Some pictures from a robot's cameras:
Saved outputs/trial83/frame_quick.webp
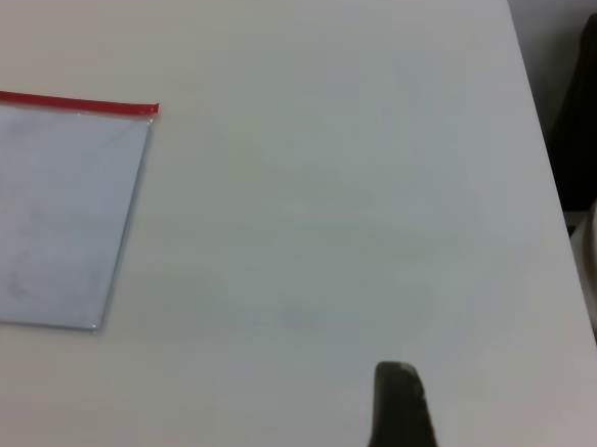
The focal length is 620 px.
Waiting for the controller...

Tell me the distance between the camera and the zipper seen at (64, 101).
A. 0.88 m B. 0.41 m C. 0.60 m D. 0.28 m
C. 0.60 m
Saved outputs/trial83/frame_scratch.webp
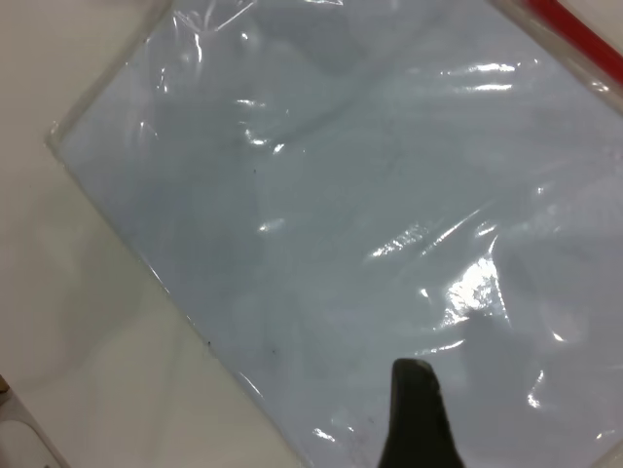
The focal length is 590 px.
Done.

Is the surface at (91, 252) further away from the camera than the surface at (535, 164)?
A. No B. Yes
B. Yes
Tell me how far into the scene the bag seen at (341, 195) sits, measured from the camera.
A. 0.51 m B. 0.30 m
B. 0.30 m
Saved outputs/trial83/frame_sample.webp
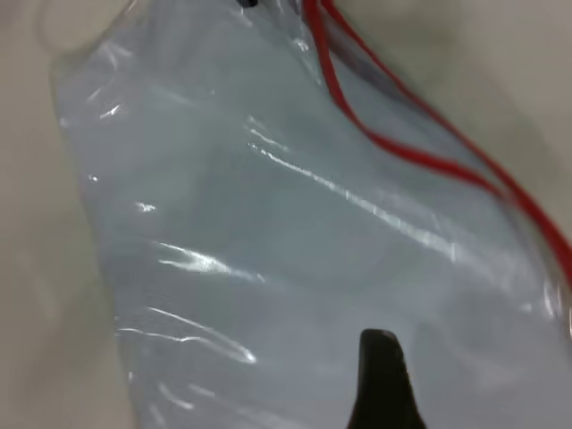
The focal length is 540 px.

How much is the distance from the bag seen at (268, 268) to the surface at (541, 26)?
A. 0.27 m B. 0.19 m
B. 0.19 m
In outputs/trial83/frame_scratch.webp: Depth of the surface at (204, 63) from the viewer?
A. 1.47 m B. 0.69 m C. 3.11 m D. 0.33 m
D. 0.33 m
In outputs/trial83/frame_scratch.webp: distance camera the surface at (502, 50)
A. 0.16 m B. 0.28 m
B. 0.28 m
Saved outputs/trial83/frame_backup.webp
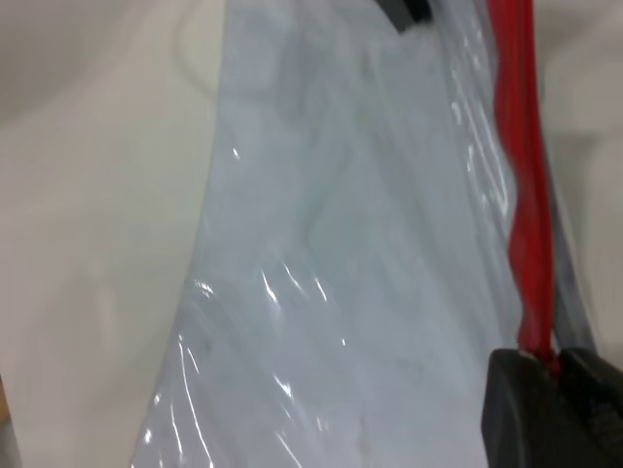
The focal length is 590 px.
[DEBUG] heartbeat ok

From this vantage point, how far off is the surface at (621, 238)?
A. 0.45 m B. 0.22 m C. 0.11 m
B. 0.22 m
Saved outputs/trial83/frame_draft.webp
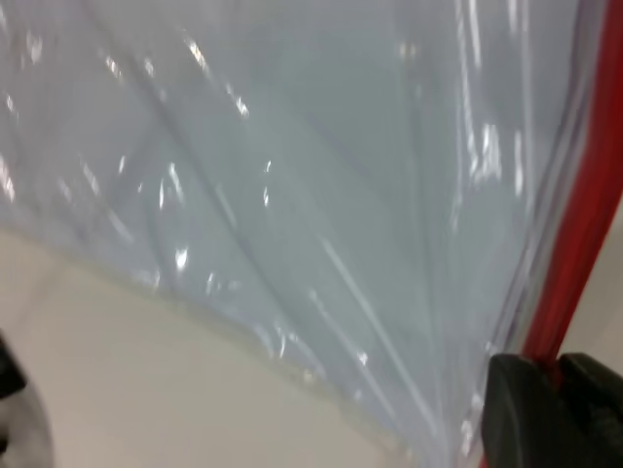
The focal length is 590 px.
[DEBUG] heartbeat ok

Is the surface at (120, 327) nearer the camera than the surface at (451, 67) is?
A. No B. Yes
A. No
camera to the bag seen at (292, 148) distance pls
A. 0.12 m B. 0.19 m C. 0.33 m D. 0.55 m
B. 0.19 m
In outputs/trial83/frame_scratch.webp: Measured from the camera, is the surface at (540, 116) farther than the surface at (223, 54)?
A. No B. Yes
A. No
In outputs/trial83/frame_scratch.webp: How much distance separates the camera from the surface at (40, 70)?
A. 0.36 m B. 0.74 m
A. 0.36 m
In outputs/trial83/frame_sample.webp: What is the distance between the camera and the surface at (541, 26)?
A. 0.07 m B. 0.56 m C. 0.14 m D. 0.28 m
D. 0.28 m
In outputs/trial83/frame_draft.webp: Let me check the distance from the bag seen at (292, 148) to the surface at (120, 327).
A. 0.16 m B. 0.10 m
B. 0.10 m
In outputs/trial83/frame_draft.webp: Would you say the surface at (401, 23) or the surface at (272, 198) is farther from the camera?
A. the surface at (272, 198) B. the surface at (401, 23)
A. the surface at (272, 198)
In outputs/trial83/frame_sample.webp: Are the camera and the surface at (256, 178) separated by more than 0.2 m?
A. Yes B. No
A. Yes
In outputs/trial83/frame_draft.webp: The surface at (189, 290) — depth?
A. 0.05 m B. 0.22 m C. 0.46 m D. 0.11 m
B. 0.22 m
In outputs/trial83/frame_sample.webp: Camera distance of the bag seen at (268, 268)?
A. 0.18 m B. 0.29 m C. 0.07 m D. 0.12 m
B. 0.29 m
